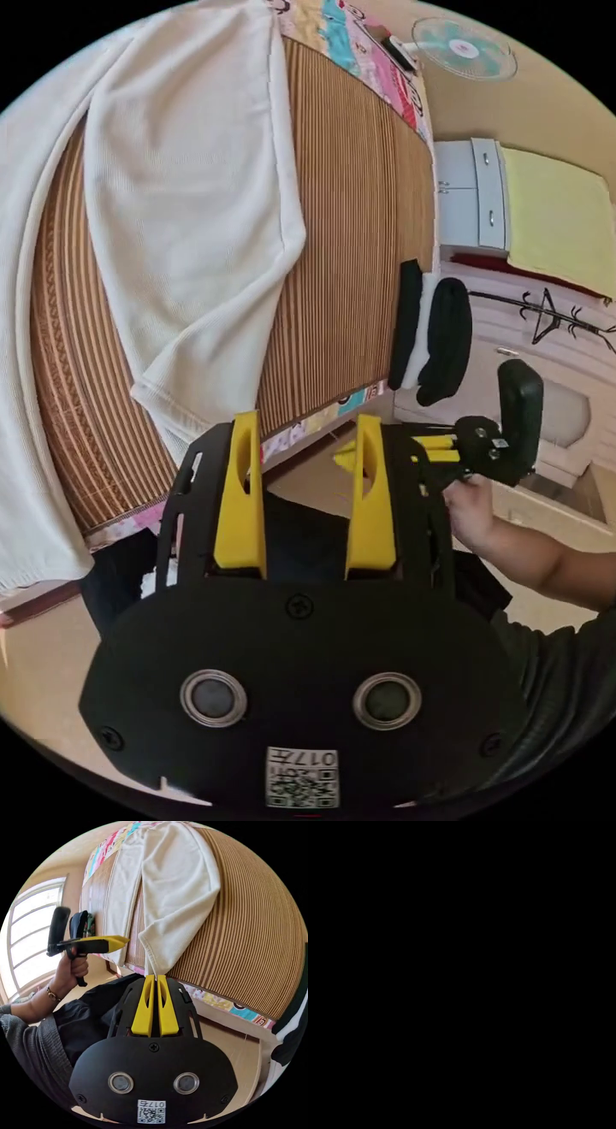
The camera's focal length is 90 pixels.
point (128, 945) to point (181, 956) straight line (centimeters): 21.4
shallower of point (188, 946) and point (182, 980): point (188, 946)
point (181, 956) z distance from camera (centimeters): 22.4
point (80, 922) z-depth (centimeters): 44.2
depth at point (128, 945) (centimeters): 33.2
